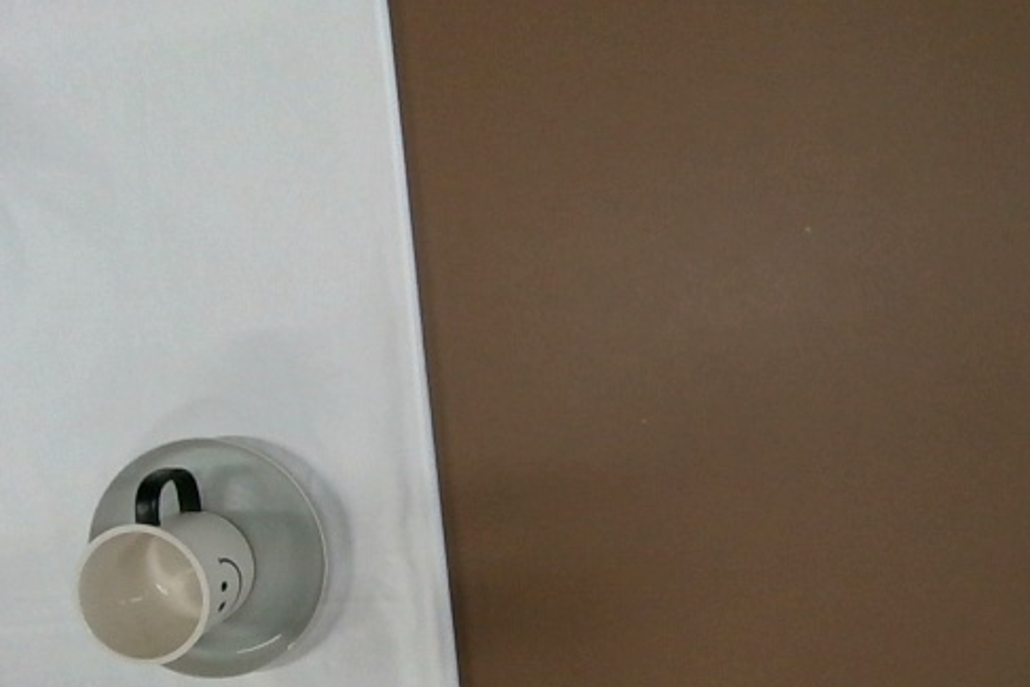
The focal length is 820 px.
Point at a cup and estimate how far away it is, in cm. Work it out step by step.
Pixel: (161, 580)
Edge pixels: (90, 631), (222, 518)
Size in pixels = √((222 - 90)² + (631 - 518)²) = 174 px
Physical size ≈ 11.3 cm
Depth = focal length × physical size / size in pixels = 820 × 11.3 / 174 = 53.3 cm
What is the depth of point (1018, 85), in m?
0.553
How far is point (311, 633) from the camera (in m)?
0.624
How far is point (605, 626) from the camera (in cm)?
60.7
